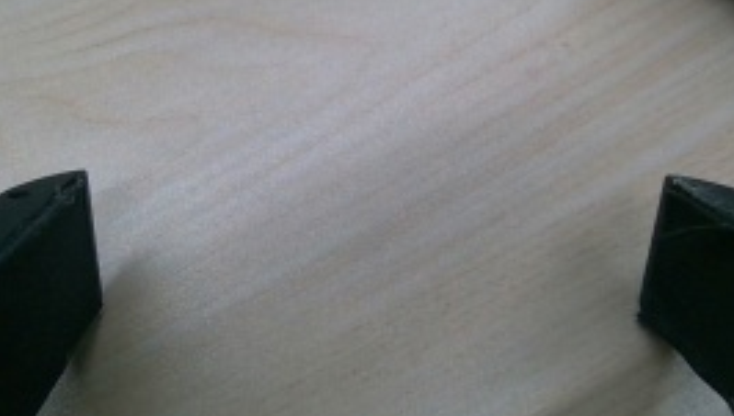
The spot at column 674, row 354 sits 10.2 cm from the camera.
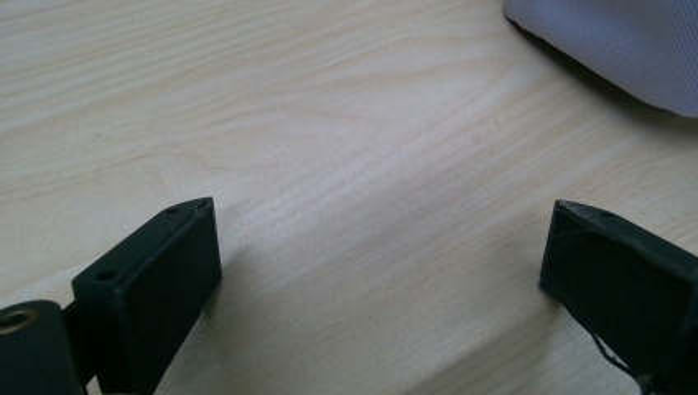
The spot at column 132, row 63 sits 13.9 cm from the camera.
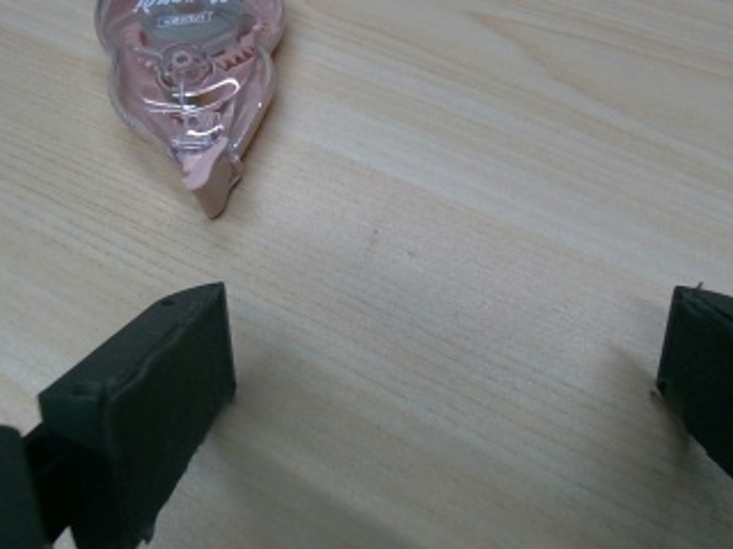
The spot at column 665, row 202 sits 11.6 cm from the camera.
